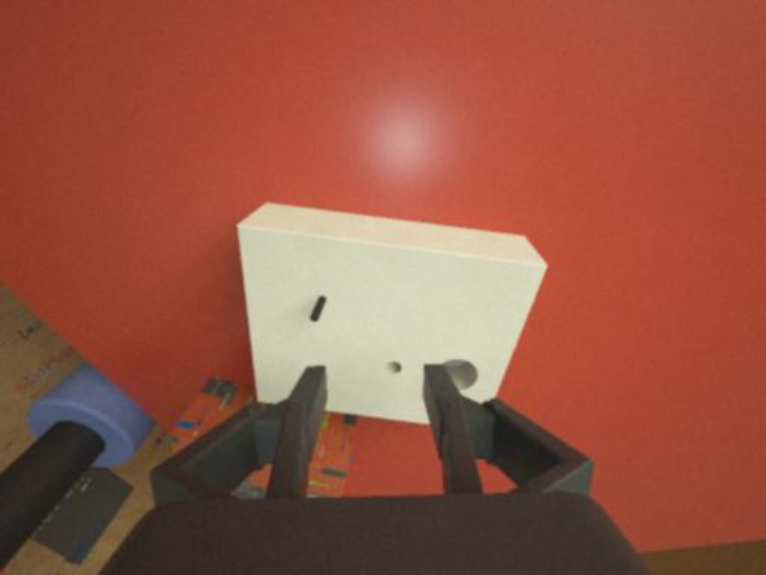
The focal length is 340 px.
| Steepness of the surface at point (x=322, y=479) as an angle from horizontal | 0° |
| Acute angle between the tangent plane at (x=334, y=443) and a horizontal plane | 90° |
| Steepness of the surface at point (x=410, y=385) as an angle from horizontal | 0° |
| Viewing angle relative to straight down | 30° |
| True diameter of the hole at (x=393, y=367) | 1 centimeter |
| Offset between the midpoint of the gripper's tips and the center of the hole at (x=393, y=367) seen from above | 3 centimeters |
